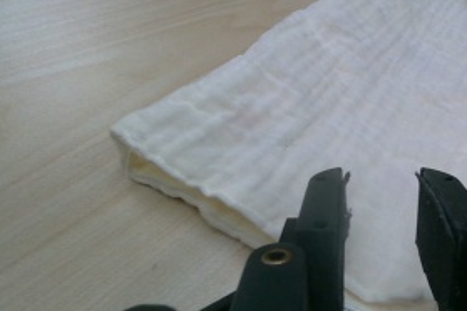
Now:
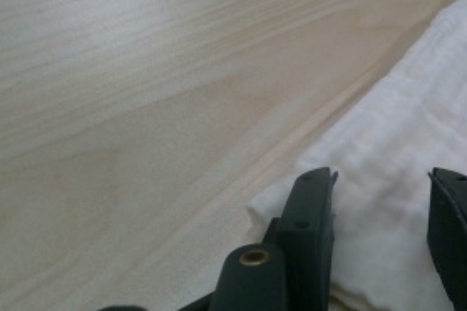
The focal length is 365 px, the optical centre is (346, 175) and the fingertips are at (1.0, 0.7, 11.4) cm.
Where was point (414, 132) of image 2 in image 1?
[254, 84]
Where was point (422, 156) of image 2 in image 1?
[261, 101]
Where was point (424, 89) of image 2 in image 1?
[263, 56]
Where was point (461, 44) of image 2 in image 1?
[301, 32]
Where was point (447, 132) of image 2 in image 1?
[281, 86]
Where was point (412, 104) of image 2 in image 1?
[254, 66]
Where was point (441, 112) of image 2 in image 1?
[277, 73]
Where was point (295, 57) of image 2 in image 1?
[171, 47]
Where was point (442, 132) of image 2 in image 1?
[277, 86]
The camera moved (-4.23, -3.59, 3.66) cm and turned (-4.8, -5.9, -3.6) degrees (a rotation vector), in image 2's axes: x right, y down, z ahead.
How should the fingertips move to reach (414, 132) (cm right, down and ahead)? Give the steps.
Same point in image 1: (254, 84)
Lens distortion: small
Without the rotation = (254, 84) rotated by (4.8, 5.9, 3.6) degrees = (298, 48)
Parallax in x = 298 - 414 = -116 px
Pixels from centre = 298 - 346 = -48 px
Depth = (focal length · move right - pixels from centre · move ahead) / parallax = (365 · (-4.23) - (-48) · 3.66) / (-116) = (-1543.95 - (-175.68)) / (-116) = -1368.27 / (-116) = 11.8 cm
Right of the camera = (x - centre x) · depth / focal length = (414 - 346) · 11.8 / 365 = 2.2 cm
Down from the camera = (y - centre y) · depth / focal length = (132 - 175) · 11.8 / 365 = -1.4 cm
Offset = (right, down, depth) - fingertips = (2.2, -1.4, 11.8) - (1.0, 0.7, 11.4) = (1.2, -2.1, 0.4) cm
If I closed now, would that point be between the fingertips? no
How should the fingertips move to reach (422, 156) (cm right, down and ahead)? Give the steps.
Same point in image 1: (261, 101)
Lens distortion: small
Without the rotation = (261, 101) rotated by (4.8, 5.9, 3.6) degrees = (304, 66)
Parallax in x = 304 - 422 = -118 px
Pixels from centre = 304 - 346 = -42 px
Depth = (focal length · move right - pixels from centre · move ahead) / parallax = (365 · (-4.23) - (-42) · 3.66) / (-118) = (-1543.95 - (-153.72)) / (-118) = -1390.23 / (-118) = 11.8 cm
Right of the camera = (x - centre x) · depth / focal length = (422 - 346) · 11.8 / 365 = 2.5 cm
Down from the camera = (y - centre y) · depth / focal length = (156 - 175) · 11.8 / 365 = -0.6 cm
Offset = (right, down, depth) - fingertips = (2.5, -0.6, 11.8) - (1.0, 0.7, 11.4) = (1.5, -1.3, 0.4) cm
If I closed now, would that point be between the fingertips? maybe
